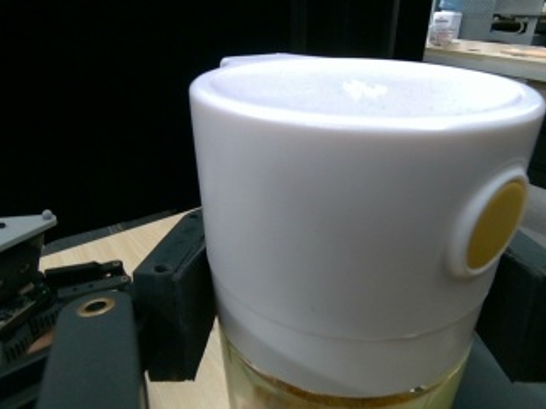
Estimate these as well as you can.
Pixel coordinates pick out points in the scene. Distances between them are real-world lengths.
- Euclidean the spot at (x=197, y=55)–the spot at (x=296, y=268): 1233 mm
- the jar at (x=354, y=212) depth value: 50 mm
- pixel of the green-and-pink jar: no green-and-pink jar in this image
